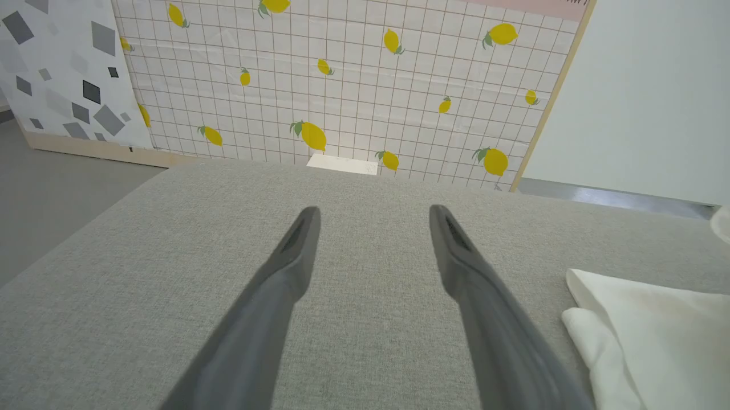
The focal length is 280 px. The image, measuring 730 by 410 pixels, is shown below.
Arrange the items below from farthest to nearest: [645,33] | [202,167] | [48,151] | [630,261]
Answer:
[48,151]
[645,33]
[202,167]
[630,261]

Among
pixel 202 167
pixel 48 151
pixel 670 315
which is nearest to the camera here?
pixel 670 315

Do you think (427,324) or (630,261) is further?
(630,261)

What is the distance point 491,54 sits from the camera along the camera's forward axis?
749 millimetres

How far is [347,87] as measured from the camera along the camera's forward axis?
2.728ft

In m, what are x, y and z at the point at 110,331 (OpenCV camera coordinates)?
(-0.178, 0.096, 0.191)

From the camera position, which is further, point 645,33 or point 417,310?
point 645,33

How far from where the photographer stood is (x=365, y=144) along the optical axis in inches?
36.33

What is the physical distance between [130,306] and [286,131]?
2.550ft

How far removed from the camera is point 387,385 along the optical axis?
0.176 metres

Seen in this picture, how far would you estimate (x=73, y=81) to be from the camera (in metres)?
0.877

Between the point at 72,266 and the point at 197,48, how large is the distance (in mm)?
784

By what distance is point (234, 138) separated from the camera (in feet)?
3.127

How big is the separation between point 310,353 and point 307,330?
17mm

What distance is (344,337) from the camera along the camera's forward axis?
0.200 m

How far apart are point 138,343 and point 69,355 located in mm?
43

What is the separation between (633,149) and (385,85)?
3.226 ft

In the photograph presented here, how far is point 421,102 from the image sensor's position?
83.5cm

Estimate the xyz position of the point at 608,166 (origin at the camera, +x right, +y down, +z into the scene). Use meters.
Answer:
(0.960, -0.113, 1.064)

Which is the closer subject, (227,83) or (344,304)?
(344,304)

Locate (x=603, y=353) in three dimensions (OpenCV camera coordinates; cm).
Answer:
(18.2, 12.0, 20.2)

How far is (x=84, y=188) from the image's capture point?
0.910 meters

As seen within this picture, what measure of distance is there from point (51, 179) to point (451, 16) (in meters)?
1.385
